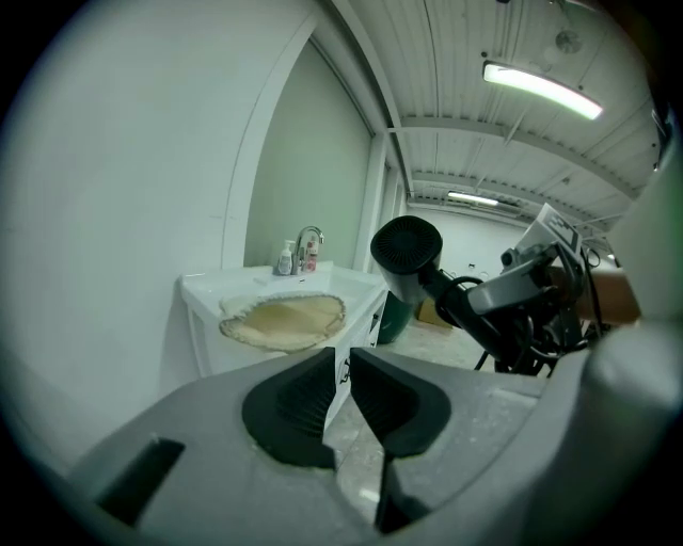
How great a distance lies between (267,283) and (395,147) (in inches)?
120.28

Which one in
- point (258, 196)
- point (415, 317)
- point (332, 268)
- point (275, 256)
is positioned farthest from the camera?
point (415, 317)

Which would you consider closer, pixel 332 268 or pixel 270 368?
pixel 270 368

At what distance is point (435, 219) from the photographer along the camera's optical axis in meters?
4.30

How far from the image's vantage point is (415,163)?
9.781 ft

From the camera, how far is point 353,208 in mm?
1799

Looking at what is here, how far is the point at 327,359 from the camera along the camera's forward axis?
3.64 inches

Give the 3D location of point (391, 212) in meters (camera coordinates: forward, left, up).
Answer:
(2.904, -0.936, 1.102)

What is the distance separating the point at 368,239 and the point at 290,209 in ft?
4.21

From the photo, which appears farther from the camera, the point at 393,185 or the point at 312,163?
the point at 393,185

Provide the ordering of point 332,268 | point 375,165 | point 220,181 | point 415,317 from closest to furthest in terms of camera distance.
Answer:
point 220,181 → point 332,268 → point 375,165 → point 415,317

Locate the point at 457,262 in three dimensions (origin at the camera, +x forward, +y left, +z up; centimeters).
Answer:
(413.6, -337.3, 22.1)

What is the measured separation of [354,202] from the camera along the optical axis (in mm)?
1796

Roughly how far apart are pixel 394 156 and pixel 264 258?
112.45 inches

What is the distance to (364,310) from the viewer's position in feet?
1.58

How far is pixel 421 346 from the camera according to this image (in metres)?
1.69

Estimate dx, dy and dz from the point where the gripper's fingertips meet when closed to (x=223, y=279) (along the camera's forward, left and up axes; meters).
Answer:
(0.402, 0.440, 0.018)

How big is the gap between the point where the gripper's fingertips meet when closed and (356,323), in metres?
0.32

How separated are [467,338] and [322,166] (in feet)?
9.38

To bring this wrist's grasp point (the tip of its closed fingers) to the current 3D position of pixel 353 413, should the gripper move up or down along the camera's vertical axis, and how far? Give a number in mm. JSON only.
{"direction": "down", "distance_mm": 853}

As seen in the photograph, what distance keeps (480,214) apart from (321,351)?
551.9 centimetres

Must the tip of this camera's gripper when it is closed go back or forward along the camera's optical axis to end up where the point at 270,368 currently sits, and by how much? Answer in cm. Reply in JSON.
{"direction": "back", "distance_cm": 3.6}

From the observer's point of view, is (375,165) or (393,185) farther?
(393,185)

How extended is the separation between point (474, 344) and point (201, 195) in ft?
9.78

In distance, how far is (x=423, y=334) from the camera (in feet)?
6.53

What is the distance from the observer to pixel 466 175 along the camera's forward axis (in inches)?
108.28

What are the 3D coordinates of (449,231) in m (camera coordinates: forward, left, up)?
(4.170, -3.172, 1.135)
